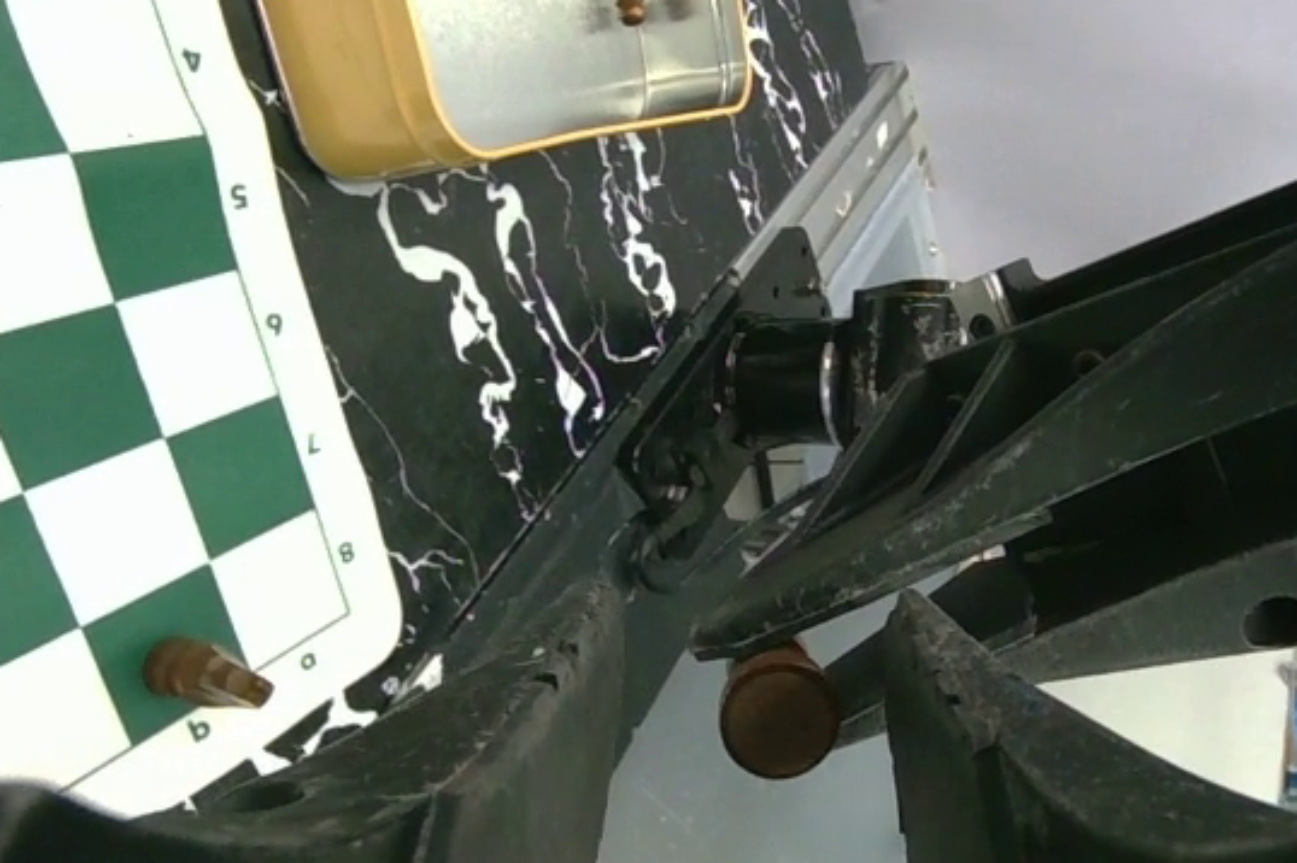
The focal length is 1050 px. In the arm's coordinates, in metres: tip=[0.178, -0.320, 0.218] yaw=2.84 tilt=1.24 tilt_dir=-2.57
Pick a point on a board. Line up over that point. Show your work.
Board: at (63, 478)
Going straight down, the gripper lands at: (6, 520)
Offset right in the image ≈ 0.013 m
Offset up in the image ≈ 0.009 m
Image right, in the arm's axes = (cos(yaw), sin(yaw)) = (cos(2.84), sin(2.84)) = (-0.955, 0.297)
Image up, in the arm's axes = (-sin(yaw), cos(yaw)) = (-0.297, -0.955)
Move = offset right · image right + offset up · image up = 0.013 · (-0.955, 0.297) + 0.009 · (-0.297, -0.955) = (-0.015, -0.005) m
Goal = tip + move = (0.178, -0.320) + (-0.015, -0.005) = (0.163, -0.325) m
Length of the move = √((-0.015)² + (-0.005)²) = 0.016 m
Lined up before moving (within 0.02 m)? 0.016 < 0.02, so yes
